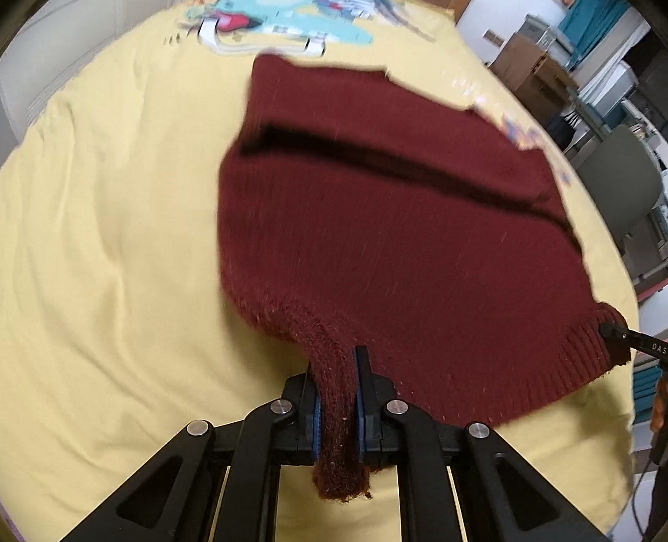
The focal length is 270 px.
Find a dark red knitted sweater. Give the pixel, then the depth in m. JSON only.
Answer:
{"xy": [401, 249], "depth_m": 0.223}

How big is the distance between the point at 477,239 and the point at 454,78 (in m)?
0.60

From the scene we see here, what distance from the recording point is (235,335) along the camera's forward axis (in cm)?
18.3

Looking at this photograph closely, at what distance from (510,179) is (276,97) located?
32.1 centimetres

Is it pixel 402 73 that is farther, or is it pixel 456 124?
pixel 402 73

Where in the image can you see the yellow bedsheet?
[91, 249]

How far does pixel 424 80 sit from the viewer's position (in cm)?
46.1

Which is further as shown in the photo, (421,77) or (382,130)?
(421,77)

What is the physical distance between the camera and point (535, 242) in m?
0.29

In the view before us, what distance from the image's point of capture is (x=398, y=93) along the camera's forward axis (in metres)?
0.33

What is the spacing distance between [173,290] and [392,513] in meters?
0.25

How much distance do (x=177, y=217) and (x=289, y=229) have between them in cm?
10.3

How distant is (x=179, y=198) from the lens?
0.701ft

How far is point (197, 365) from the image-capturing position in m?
0.17

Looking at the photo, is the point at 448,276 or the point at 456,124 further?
the point at 456,124

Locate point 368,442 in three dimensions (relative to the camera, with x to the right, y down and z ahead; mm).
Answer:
(10, 50, 68)

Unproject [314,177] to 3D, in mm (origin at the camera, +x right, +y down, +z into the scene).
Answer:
(-16, -80, 225)

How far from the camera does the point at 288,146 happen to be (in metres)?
0.23

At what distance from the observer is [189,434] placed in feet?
0.20
